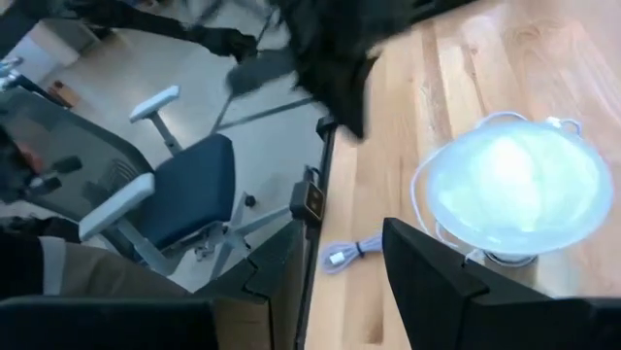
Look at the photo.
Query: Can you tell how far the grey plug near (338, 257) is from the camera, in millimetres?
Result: 387
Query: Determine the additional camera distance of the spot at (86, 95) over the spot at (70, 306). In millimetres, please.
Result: 4844
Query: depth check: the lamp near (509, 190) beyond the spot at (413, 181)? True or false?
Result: False
